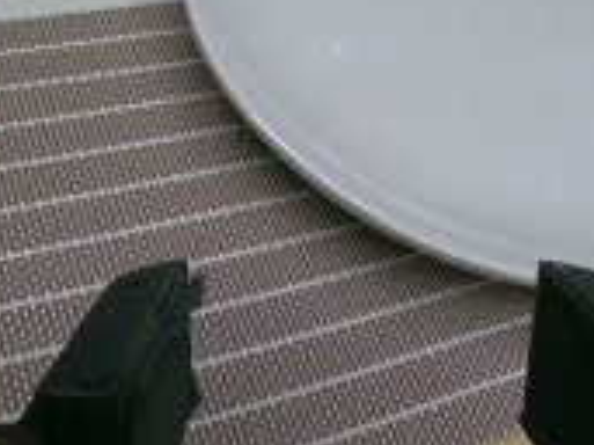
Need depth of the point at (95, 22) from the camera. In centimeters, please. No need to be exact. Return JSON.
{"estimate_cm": 22}
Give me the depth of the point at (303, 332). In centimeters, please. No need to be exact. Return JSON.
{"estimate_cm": 18}
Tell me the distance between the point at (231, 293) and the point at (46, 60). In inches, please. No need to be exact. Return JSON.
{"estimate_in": 3}
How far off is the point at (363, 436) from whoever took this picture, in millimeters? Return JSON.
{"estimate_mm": 167}
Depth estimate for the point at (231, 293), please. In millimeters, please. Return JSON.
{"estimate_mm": 180}
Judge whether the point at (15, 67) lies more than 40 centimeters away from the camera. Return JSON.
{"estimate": false}
